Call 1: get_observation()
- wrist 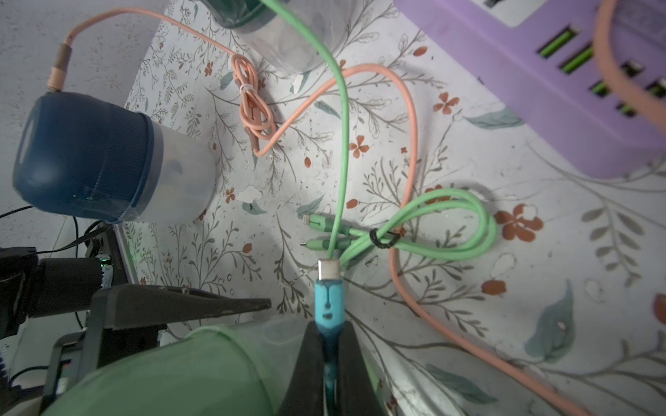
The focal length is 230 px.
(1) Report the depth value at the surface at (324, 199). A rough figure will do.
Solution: About 16 cm.
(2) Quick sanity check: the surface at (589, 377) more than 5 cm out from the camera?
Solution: Yes.
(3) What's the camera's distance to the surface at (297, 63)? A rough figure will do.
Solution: About 18 cm.
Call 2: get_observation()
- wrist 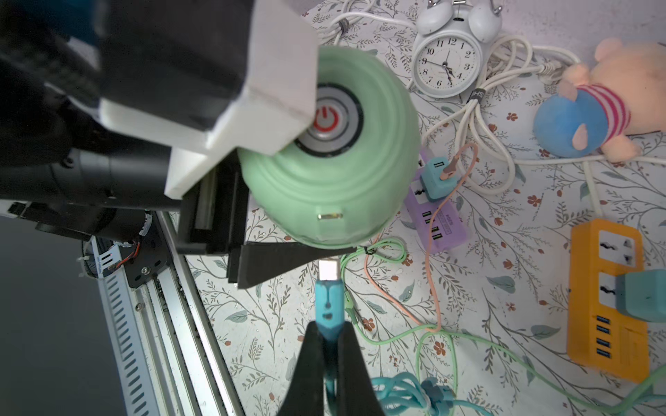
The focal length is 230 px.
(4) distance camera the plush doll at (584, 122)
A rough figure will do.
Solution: About 29 cm.
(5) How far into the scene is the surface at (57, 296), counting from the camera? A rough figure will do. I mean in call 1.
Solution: About 26 cm.
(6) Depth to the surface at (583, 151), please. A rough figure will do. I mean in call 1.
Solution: About 9 cm.
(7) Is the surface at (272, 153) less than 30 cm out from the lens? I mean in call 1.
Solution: Yes.
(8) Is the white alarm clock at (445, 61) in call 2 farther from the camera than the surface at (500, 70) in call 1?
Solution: Yes.
